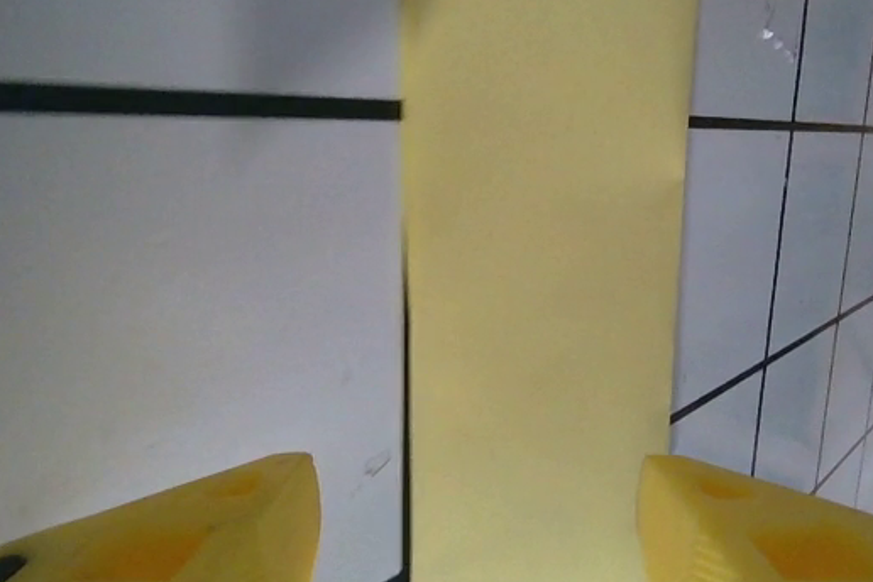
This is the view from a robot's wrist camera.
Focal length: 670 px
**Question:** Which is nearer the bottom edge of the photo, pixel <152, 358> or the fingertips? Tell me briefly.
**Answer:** The fingertips are closer to the bottom edge than pixel <152, 358>.

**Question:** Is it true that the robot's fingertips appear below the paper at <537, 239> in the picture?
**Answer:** Yes.

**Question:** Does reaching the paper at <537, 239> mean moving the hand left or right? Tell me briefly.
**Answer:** right

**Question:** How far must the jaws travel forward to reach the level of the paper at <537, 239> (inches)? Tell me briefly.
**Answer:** Estimated 3.0 in.

